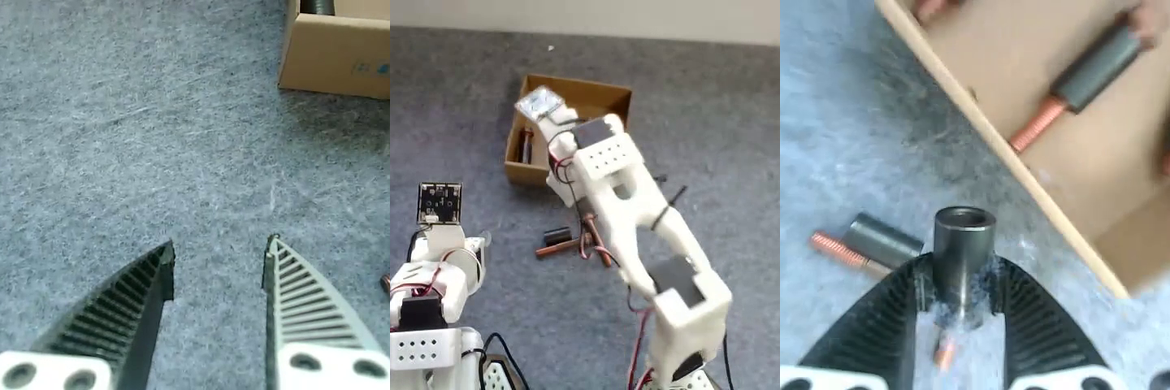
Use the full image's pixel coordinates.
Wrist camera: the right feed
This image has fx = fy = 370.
Q: The cardboard box at <1009, 155> is how far from the camera? Give it in mm. Leave out the unit.
A: 120
Q: What's the depth to point <1137, 21>? Give it in mm. Leave out the unit.
A: 138
Q: Is the sleeve at <964, 244> farther from the camera than point <1080, 280>?
A: no
Q: Find the depth of point <1134, 86>. Give it in mm. Leave out the unit.
A: 160
Q: Relative to the camera, is point <903, 130> farther off than point <933, 59>?
A: yes
Q: For this image, is point <866, 20> less than 70 millimetres away from the camera?
A: no
Q: What's the depth of point <1023, 172> in this frame? Give it in mm. Leave out the unit.
A: 121
